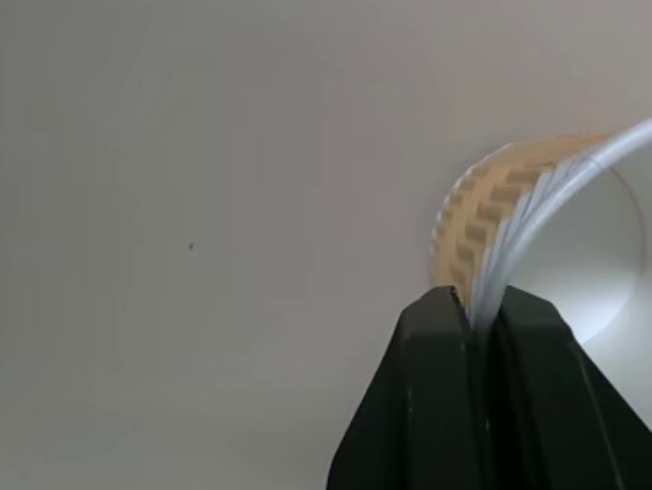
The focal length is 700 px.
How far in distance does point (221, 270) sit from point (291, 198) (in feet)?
0.085

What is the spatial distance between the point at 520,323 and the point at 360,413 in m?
0.021

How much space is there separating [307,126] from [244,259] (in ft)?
0.123

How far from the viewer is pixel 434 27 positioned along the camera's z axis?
6.42 inches

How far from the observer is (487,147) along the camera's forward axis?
17.0 centimetres

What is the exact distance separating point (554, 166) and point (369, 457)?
4.2 cm

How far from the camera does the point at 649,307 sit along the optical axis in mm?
151

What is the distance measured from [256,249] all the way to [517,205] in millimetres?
103

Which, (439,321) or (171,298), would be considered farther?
(171,298)

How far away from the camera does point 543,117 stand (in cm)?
16.8

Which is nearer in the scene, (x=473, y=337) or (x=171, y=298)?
(x=473, y=337)

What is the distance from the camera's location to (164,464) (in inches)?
7.64

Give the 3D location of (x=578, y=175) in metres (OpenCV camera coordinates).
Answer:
(0.031, -0.008, 0.082)

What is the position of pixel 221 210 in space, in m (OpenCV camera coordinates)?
(-0.026, -0.009, 0.175)

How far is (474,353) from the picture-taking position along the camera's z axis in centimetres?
7.5

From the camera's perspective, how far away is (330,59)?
0.542ft

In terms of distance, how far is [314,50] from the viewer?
164 mm

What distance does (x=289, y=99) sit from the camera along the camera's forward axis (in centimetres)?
16.8

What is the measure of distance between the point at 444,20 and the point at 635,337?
0.282 ft

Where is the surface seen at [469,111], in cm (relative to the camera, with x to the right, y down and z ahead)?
(3.6, -3.3, 16.8)
